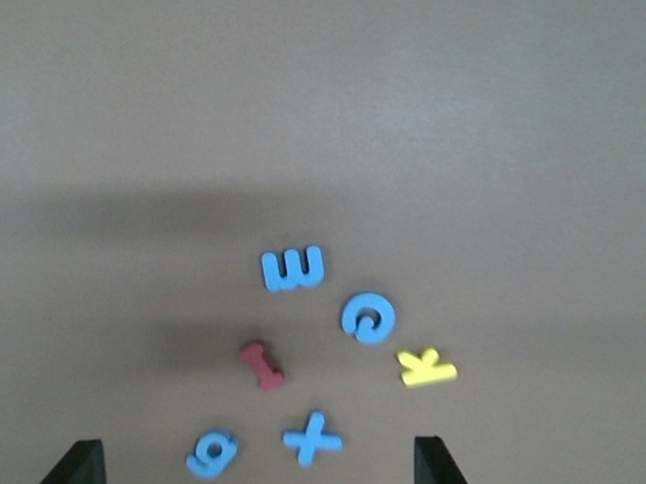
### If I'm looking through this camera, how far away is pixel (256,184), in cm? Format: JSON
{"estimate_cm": 31.6}

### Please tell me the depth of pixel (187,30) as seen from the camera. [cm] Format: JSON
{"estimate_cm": 30.2}

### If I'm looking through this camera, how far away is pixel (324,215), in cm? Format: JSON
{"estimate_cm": 31.9}

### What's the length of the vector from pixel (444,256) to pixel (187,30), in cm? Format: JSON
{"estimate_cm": 20.1}

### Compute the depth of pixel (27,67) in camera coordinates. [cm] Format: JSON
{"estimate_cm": 30.4}

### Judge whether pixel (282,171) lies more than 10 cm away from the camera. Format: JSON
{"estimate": true}

